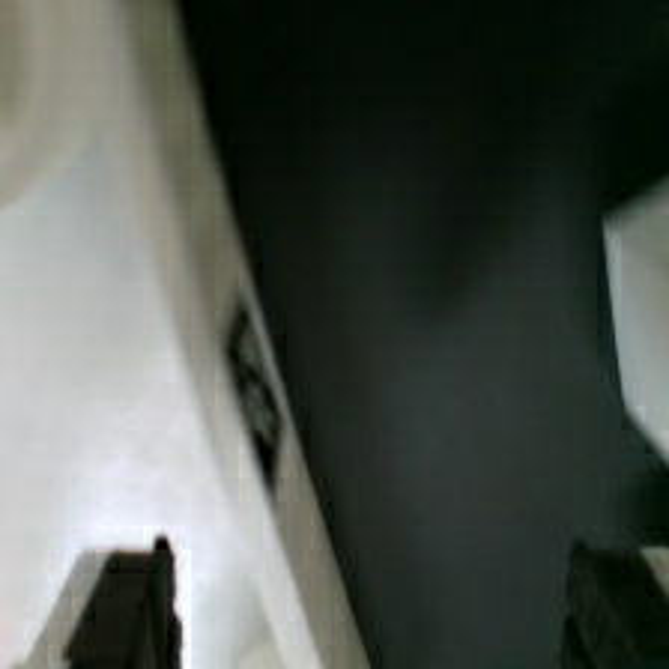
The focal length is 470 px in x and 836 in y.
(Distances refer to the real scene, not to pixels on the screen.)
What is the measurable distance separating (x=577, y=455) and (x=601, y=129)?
47 mm

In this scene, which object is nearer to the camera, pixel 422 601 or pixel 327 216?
pixel 327 216

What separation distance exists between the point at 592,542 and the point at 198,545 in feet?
0.349

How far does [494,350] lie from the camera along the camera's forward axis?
0.117 meters

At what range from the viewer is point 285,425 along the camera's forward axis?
0.368 ft

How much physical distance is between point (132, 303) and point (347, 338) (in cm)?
4.9

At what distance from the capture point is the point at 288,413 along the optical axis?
115 mm

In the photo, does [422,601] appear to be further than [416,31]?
Yes

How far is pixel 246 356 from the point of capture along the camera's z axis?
99 mm

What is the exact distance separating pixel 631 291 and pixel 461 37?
52 mm

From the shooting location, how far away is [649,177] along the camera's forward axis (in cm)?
11.1

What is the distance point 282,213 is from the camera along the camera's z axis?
107 mm

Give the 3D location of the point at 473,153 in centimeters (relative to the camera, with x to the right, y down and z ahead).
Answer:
(3.0, -2.2, 10.7)

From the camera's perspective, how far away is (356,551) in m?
0.125

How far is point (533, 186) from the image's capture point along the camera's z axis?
109 mm

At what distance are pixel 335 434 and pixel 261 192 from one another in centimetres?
3.8

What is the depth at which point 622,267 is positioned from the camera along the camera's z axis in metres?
0.112

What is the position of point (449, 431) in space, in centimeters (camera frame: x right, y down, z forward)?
(2.8, 1.5, 12.0)

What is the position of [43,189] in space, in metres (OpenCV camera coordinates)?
(-0.061, -0.016, 0.098)

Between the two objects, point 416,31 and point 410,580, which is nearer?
point 416,31
